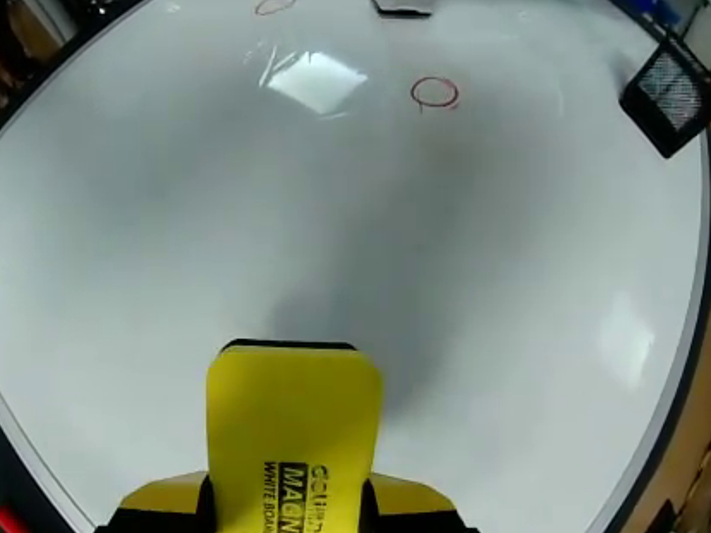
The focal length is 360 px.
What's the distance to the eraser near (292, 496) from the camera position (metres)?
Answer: 0.081 metres
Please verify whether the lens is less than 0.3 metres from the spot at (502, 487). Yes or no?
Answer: yes
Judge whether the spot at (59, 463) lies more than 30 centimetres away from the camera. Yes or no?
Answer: no
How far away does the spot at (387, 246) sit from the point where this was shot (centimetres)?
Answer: 18.8 centimetres
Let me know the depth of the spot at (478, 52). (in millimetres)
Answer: 247 millimetres
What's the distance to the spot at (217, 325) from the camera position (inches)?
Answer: 6.7 inches
